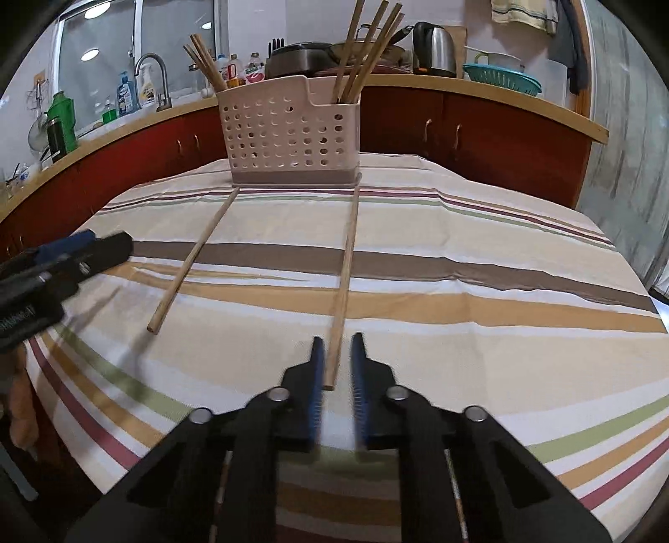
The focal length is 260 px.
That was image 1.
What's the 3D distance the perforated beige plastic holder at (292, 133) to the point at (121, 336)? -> 276 millimeters
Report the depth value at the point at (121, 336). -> 137 millimeters
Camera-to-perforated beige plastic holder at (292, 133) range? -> 268 millimeters
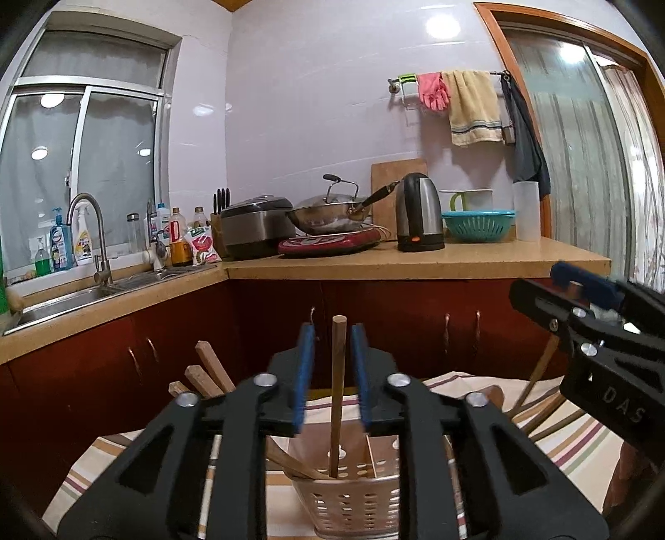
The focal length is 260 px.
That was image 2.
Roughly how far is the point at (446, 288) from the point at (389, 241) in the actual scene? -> 515 millimeters
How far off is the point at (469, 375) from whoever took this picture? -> 427 millimeters
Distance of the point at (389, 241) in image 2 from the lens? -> 1029 millimeters
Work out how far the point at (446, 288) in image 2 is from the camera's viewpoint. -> 539 millimeters
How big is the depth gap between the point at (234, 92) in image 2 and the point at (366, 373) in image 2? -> 1273 millimeters
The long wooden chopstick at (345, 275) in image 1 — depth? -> 176 millimeters
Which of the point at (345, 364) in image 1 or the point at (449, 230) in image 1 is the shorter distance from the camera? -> The point at (345, 364) in image 1
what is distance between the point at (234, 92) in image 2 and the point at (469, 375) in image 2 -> 1946 millimeters
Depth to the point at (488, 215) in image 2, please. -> 690 millimeters
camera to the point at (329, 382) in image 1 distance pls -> 118 millimeters
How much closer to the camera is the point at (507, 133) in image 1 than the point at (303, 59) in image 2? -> 698 millimeters
